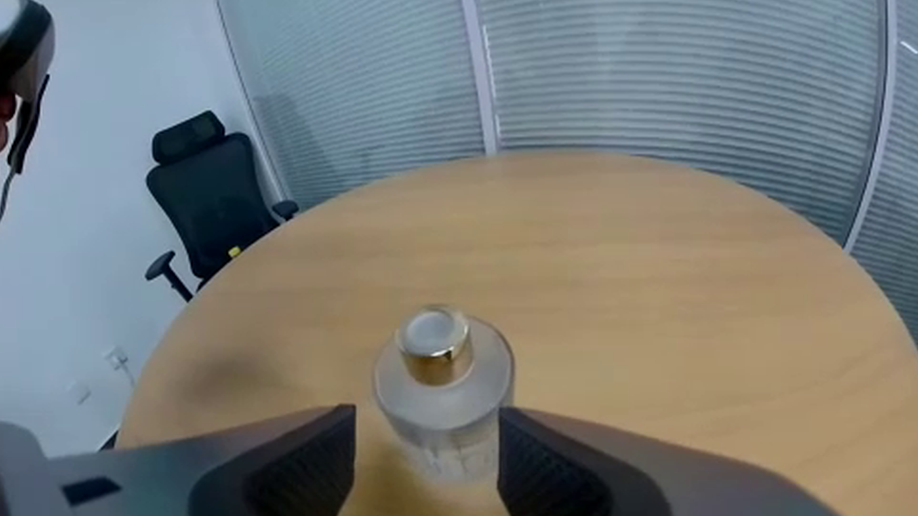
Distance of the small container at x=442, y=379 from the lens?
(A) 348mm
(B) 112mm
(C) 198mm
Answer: B
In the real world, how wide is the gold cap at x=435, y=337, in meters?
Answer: 0.029m.
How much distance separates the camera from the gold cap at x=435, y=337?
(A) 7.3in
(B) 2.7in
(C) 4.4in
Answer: C
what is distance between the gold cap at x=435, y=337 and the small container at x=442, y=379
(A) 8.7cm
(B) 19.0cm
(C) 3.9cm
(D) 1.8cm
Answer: D
